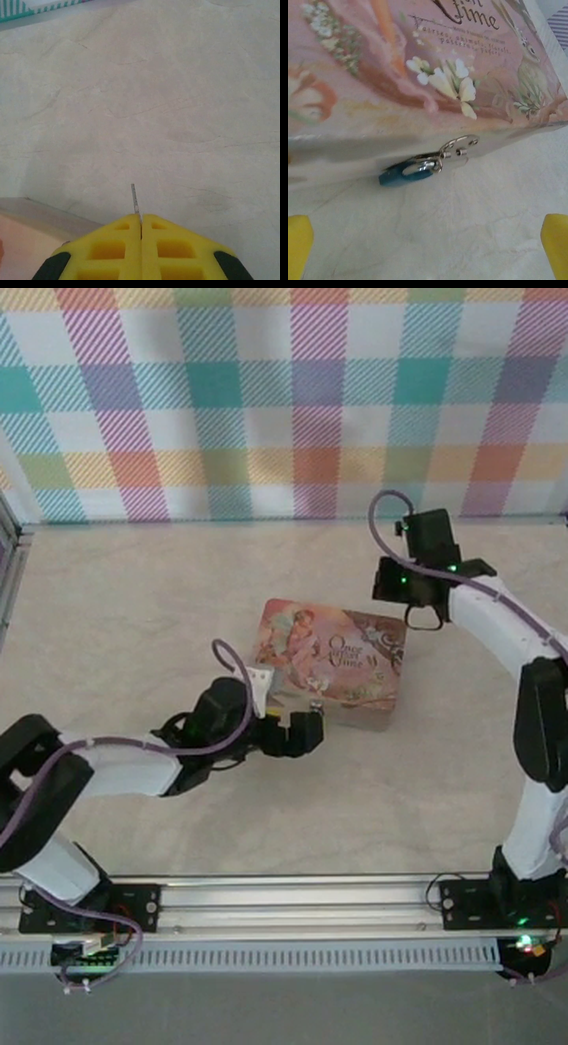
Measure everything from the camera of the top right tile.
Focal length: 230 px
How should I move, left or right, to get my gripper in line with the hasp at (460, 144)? From what I can see, right.
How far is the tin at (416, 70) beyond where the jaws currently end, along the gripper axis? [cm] I'd say 2.5 centimetres.
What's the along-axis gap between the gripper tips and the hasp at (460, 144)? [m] Roughly 0.030 metres.
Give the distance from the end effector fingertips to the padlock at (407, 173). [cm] The padlock at (407, 173) is 3.2 centimetres away.
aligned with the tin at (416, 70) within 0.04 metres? No
